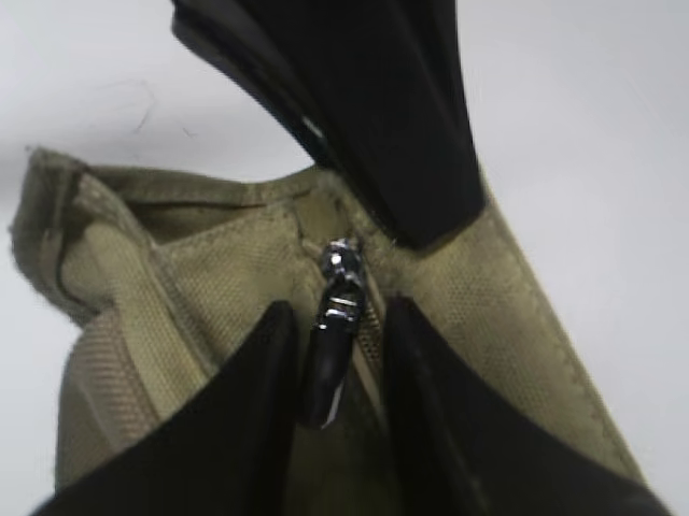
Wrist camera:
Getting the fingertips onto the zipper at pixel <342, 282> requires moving 0.1 centimetres to the right, 0.9 centimetres up and 1.5 centimetres forward.
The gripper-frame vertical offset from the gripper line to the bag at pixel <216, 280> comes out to 0.9 centimetres up.
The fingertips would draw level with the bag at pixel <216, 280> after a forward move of 1.8 centimetres.
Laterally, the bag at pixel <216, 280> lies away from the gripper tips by 3.1 centimetres to the left.
